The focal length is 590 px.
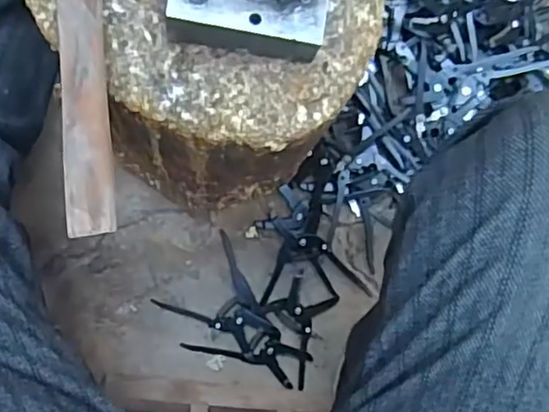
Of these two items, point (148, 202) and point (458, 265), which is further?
point (148, 202)

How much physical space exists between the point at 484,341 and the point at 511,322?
1.7cm

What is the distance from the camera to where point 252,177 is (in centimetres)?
54.1

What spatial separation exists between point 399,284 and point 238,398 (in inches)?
14.34

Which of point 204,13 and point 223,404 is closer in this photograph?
point 204,13

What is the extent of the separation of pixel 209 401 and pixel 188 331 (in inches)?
3.42

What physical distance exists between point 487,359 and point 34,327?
0.955ft

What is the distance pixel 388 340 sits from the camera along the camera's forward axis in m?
0.359

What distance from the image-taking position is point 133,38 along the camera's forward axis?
1.238 feet

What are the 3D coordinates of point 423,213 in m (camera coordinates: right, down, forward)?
(0.087, 0.006, 0.358)

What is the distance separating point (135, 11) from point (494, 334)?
287 millimetres

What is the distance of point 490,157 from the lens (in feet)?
1.107

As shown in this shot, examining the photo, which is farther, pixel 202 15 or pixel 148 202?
pixel 148 202

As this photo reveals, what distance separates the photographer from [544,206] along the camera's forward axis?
1.042 feet

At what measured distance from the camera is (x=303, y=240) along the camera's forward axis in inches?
26.87

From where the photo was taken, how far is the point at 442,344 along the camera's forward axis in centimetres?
34.0

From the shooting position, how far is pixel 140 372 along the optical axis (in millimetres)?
683

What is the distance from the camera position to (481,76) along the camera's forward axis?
0.690 meters

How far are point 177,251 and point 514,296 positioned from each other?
1.442ft

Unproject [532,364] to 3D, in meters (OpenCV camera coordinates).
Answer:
(0.138, 0.086, 0.320)

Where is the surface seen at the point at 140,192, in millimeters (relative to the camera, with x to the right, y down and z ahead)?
(-156, -13, 679)
